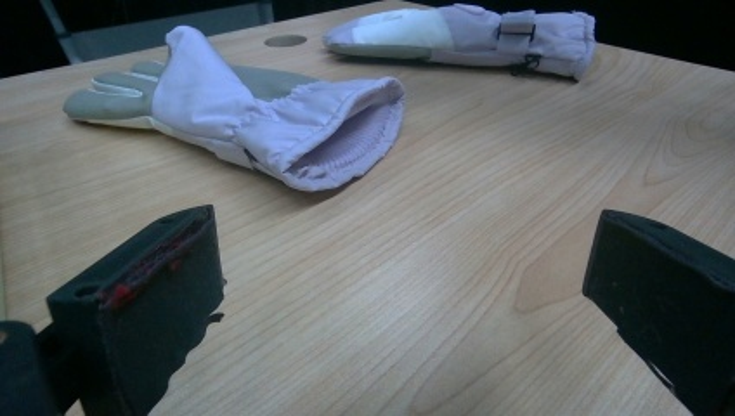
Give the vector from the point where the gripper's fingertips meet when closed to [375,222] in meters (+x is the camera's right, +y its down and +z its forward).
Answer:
(-0.006, 0.000, 0.078)

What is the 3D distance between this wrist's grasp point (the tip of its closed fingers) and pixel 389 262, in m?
0.059

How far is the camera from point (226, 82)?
0.236 metres

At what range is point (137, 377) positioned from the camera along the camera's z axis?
6.1 centimetres

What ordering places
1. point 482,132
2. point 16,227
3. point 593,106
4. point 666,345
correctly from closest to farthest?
point 666,345 < point 16,227 < point 482,132 < point 593,106

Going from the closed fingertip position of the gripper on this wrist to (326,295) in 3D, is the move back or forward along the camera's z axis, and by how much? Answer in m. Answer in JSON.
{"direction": "forward", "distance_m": 0.043}

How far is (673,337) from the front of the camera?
0.223 ft

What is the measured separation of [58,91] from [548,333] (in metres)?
0.426

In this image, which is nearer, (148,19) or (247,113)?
(247,113)

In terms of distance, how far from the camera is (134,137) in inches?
10.45

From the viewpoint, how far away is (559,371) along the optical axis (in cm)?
12.9

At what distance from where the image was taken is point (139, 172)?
0.759 feet

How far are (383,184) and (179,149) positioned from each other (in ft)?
0.467

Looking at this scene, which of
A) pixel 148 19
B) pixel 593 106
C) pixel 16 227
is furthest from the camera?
pixel 148 19

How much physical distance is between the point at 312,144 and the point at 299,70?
20.3 cm

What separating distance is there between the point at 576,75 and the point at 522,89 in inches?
1.91

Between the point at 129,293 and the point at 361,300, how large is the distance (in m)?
0.105

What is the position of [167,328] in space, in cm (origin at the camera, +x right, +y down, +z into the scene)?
(-3.7, 2.2, 6.9)

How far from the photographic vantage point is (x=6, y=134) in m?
0.273

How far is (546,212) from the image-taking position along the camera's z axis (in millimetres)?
194

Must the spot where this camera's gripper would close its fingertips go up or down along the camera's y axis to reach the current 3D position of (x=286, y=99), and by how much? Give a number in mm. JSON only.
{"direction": "up", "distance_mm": 74}

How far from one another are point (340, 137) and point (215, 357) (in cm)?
13.7

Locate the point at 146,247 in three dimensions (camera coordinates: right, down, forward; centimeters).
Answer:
(-4.0, 0.7, 6.8)

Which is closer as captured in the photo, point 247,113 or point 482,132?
point 247,113

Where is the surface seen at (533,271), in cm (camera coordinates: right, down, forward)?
(7.2, 2.8, 16.4)

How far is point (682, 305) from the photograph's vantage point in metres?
0.066

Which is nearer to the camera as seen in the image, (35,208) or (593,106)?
(35,208)
